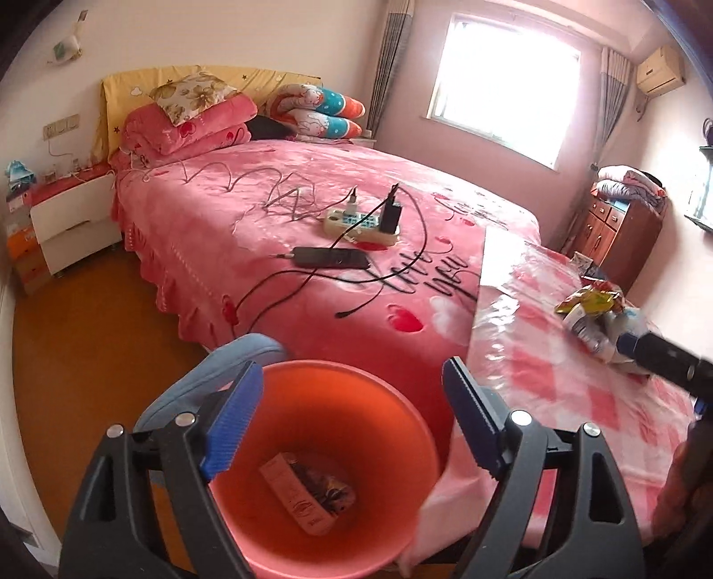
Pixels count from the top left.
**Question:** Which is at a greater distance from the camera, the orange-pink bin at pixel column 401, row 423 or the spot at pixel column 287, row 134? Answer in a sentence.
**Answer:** Out of the orange-pink bin at pixel column 401, row 423 and the spot at pixel column 287, row 134, the one further from the camera is the spot at pixel column 287, row 134.

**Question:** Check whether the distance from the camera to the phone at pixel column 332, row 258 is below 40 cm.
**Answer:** No

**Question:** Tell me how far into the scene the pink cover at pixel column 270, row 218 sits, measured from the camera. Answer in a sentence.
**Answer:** In camera coordinates, the pink cover at pixel column 270, row 218 has a depth of 59.5 cm.

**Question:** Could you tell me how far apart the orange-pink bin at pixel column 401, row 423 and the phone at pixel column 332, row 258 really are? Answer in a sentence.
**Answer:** Between the orange-pink bin at pixel column 401, row 423 and the phone at pixel column 332, row 258, the distance is 32.2 cm.

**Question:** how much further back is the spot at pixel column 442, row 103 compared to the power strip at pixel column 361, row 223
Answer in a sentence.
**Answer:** The spot at pixel column 442, row 103 sits deeper in the scene than the power strip at pixel column 361, row 223, by 166.5 cm.

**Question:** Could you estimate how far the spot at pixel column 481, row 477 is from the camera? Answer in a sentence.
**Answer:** In camera coordinates, the spot at pixel column 481, row 477 has a depth of 13.1 cm.

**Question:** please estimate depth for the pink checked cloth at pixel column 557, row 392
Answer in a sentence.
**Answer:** The depth at the pink checked cloth at pixel column 557, row 392 is 19.3 cm.

